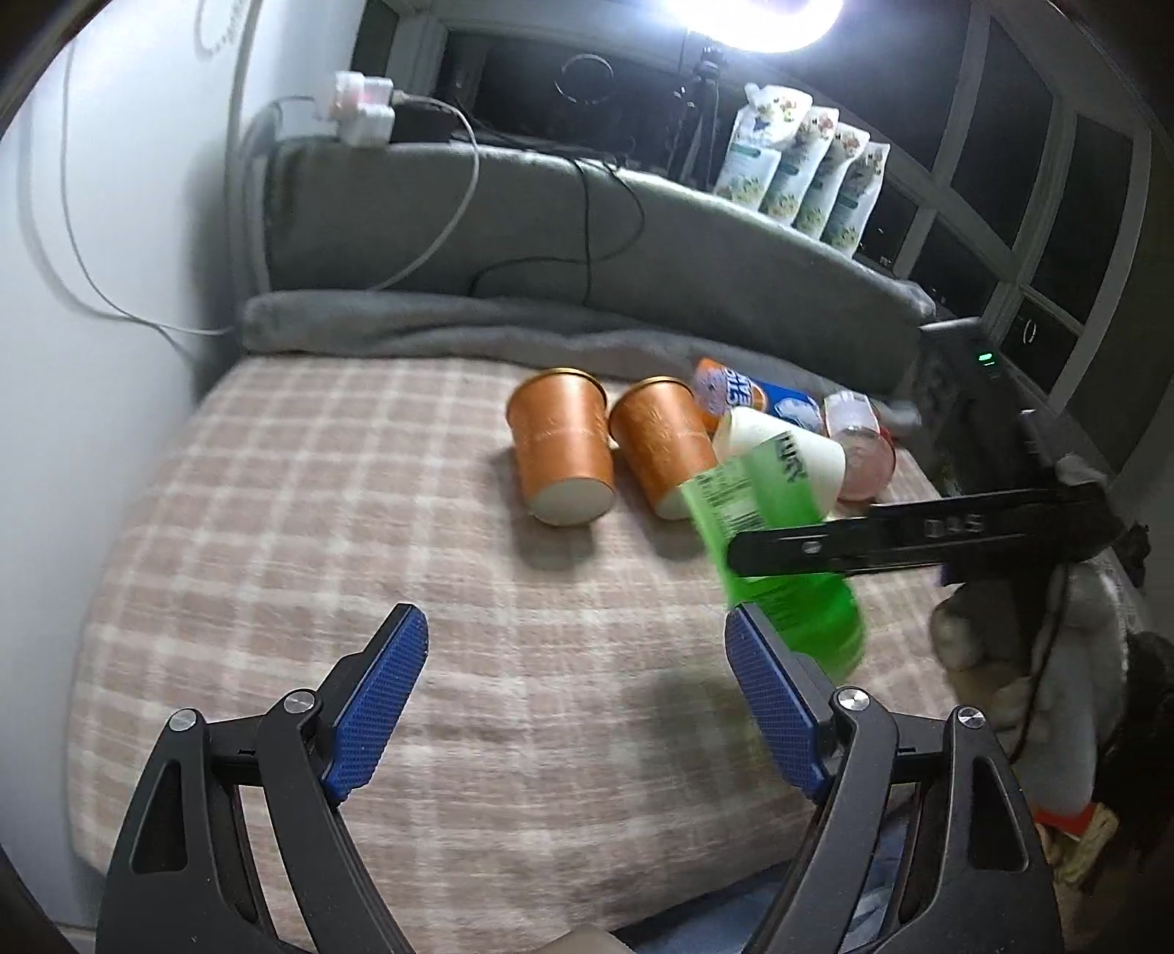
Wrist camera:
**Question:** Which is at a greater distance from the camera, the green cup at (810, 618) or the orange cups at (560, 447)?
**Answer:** The orange cups, I'd say.

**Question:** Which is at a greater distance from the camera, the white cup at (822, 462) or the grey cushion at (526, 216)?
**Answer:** The grey cushion, I'd say.

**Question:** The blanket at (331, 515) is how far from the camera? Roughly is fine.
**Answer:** Somewhere near 24 centimeters.

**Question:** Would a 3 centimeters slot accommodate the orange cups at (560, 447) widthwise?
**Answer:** no

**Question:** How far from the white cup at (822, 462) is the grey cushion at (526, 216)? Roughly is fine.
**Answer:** My estimate is 33 centimeters.

